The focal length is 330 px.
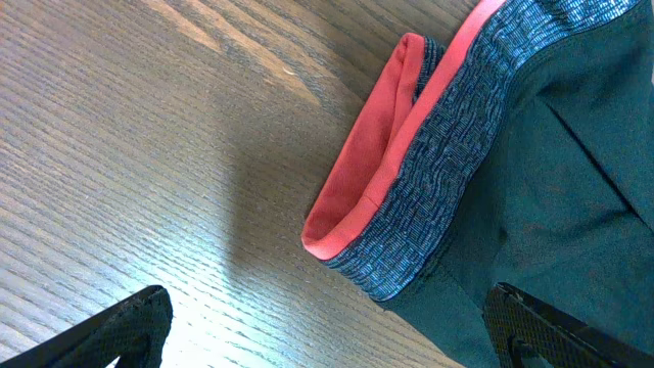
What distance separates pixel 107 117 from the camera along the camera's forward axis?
0.169m

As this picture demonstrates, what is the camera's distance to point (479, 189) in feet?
0.629

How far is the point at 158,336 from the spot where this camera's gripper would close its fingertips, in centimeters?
4.7

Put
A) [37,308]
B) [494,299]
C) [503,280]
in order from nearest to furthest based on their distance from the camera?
[494,299], [37,308], [503,280]

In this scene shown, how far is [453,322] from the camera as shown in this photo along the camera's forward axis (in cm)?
18.2

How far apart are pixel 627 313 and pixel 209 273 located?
24.9 centimetres

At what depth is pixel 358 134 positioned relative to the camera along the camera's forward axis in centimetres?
18.3

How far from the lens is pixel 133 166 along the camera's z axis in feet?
0.555

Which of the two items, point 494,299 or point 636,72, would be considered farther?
point 636,72

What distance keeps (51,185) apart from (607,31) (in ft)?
1.058

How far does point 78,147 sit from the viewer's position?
0.544 feet

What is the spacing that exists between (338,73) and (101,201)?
0.142 metres

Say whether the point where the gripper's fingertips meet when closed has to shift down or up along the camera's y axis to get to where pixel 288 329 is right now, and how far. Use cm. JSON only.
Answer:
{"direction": "down", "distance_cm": 4.3}

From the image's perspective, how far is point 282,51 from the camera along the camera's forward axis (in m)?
0.185

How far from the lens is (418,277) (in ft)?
0.582

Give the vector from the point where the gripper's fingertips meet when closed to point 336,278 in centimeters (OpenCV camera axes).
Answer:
(0.5, 1.8, 8.6)

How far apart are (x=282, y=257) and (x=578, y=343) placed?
137mm

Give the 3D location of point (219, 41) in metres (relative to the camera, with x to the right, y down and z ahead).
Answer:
(-0.061, -0.078, 0.181)

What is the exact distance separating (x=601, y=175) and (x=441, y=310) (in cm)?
13.2

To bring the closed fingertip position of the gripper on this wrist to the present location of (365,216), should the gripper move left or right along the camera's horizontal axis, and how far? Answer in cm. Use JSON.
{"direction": "right", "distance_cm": 1.9}

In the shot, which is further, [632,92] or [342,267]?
[632,92]

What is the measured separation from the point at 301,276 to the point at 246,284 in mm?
29

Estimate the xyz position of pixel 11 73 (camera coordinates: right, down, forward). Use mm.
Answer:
(-158, -55, 163)

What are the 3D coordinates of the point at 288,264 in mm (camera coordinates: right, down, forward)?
(-22, 43, 178)

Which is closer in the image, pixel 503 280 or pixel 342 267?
pixel 342 267

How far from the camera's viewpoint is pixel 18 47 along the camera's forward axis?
16.5 centimetres

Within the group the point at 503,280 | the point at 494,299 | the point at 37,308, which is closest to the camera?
the point at 494,299
